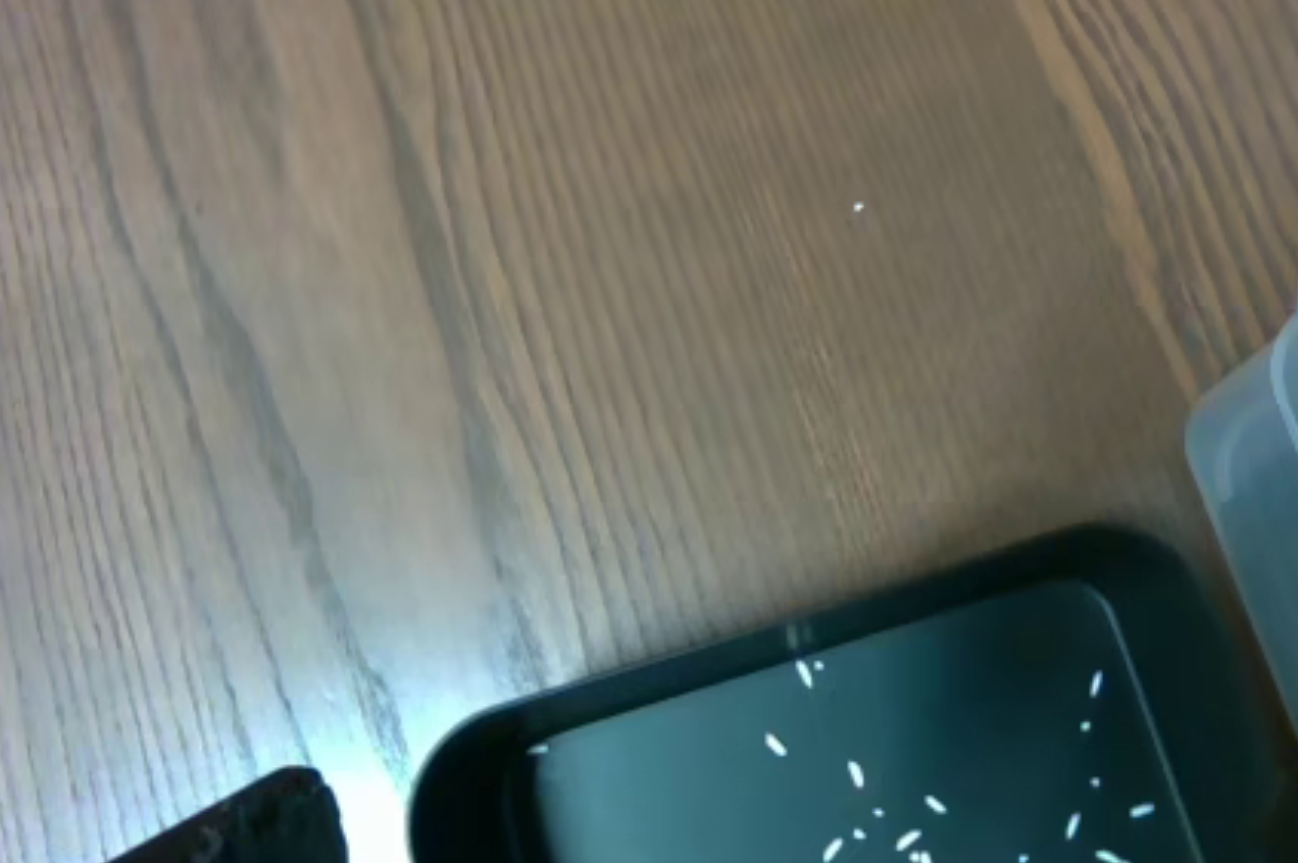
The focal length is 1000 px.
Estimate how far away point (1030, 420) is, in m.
0.276
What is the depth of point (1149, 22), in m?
0.298
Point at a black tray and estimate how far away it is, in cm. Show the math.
Location: (613, 788)
Edge pixels: (423, 776), (1283, 768)
Size in pixels = sqrt((1283 - 423)^2 + (776 - 768)^2) = 860 px
Actual size ≈ 20.7 cm
Depth = focal length * actual size / size in pixels = 1000 * 20.7 / 860 = 24.1 cm
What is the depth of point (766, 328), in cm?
28.2
